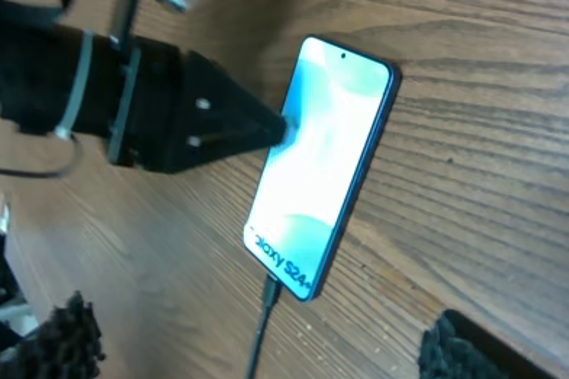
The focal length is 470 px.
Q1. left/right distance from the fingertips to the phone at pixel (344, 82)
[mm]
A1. Close to 39 millimetres to the right.

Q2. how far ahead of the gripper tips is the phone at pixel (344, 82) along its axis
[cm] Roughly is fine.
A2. I'd say 20 centimetres.

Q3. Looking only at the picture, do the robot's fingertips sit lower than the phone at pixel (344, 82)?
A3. Yes.

